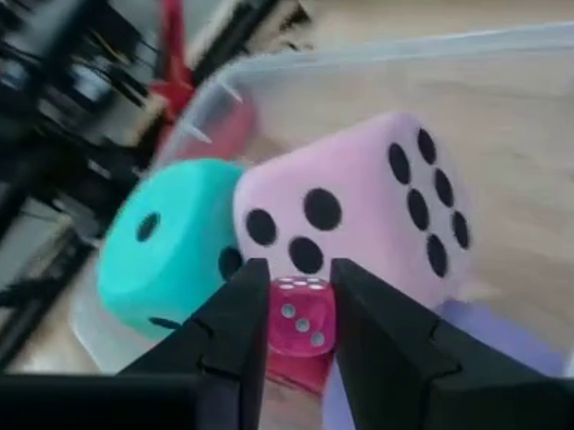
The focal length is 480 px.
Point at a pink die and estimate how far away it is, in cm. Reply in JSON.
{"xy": [358, 199], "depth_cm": 17.3}
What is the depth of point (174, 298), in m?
0.211
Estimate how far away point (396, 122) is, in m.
0.191
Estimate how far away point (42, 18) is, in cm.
118.4
